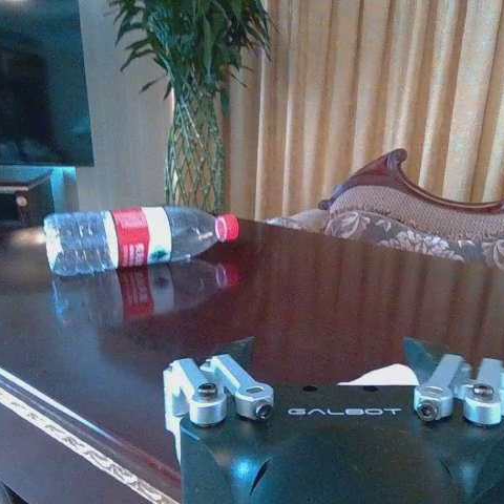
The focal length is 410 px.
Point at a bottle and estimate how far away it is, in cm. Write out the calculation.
Location: (87, 242)
Opposite edges: (46, 246), (239, 231)
Apparent size = sqrt((239 - 46)**2 + (246 - 231)**2) = 194 px
Actual size ~ 20.5 cm
Depth = focal length * actual size / apparent size = 410 * 20.5 / 194 = 43.3 cm
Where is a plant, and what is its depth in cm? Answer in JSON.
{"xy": [196, 39], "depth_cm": 179.0}
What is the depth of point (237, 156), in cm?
273.0
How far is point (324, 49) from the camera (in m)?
2.31
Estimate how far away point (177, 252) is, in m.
0.47
